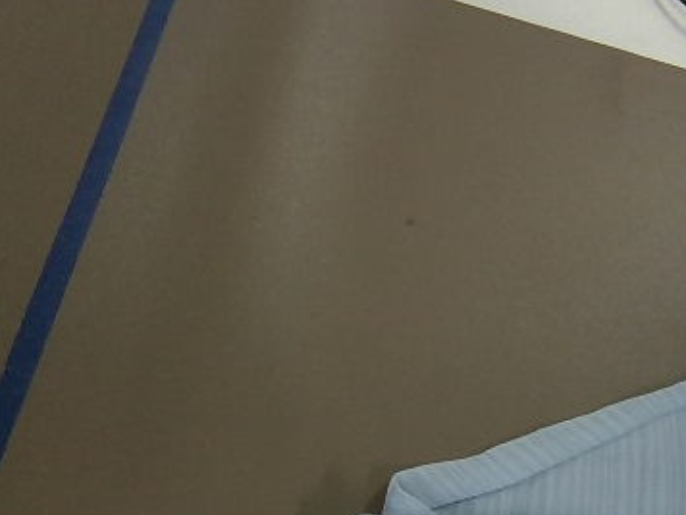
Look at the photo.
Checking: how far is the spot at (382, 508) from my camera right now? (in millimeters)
Somewhere near 310 millimeters.
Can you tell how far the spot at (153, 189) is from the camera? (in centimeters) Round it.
Approximately 35 centimeters.
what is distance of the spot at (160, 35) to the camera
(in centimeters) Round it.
38 centimeters or so.
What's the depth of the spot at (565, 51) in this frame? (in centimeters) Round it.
41 centimeters or so.
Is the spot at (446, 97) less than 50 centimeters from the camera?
yes
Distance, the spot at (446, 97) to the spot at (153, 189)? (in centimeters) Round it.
About 13 centimeters apart.
